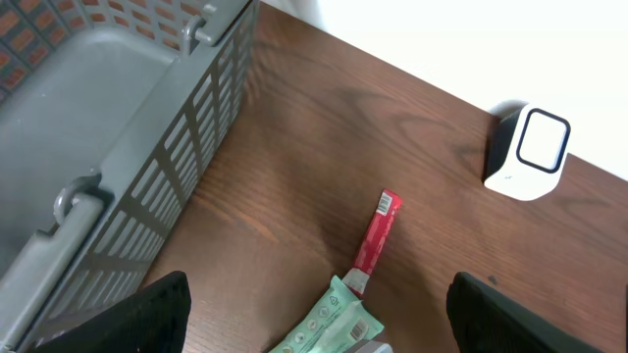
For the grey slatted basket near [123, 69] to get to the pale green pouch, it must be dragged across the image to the right.
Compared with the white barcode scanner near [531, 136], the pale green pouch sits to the left in the photo.
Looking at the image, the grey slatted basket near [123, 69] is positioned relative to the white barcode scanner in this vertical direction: up.
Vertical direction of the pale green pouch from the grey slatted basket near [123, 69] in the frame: down
